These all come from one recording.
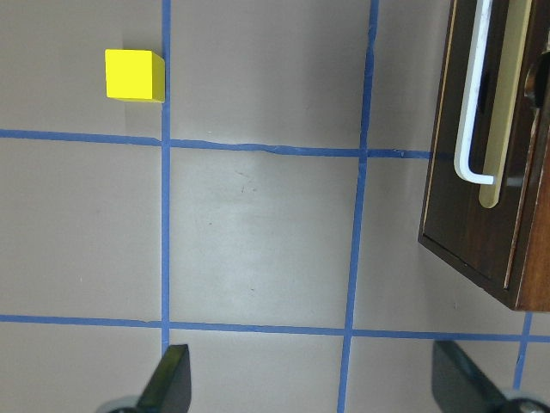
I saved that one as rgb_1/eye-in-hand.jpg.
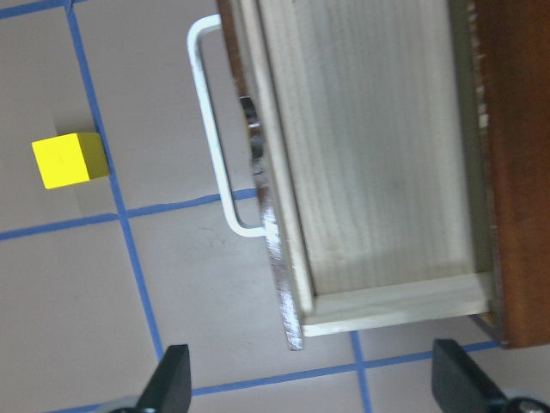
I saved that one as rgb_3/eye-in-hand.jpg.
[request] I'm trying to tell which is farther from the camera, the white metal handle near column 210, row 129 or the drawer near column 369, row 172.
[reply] white metal handle
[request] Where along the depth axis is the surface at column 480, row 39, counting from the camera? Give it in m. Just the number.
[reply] 0.227
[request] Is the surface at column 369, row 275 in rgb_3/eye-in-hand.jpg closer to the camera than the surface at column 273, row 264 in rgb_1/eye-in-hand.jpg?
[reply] yes
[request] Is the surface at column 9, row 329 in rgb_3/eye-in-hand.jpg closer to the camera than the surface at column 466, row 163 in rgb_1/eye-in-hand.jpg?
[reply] no
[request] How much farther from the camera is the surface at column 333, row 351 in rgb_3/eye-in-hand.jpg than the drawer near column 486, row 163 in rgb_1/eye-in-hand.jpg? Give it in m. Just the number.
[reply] 0.142
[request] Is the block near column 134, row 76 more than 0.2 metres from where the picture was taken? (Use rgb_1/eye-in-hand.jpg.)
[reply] yes
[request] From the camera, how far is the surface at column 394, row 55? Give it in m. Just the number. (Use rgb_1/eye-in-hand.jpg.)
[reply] 0.469
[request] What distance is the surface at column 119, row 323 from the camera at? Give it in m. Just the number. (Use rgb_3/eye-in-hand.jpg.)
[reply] 0.488
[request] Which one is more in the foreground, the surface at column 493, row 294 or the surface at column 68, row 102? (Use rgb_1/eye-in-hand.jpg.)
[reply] surface at column 493, row 294
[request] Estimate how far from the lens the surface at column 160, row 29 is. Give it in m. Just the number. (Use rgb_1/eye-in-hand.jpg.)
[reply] 0.459
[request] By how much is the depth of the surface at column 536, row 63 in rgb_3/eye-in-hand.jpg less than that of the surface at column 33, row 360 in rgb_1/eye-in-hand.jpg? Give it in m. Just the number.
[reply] 0.295
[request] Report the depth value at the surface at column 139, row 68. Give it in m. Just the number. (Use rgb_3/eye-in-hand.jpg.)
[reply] 0.435
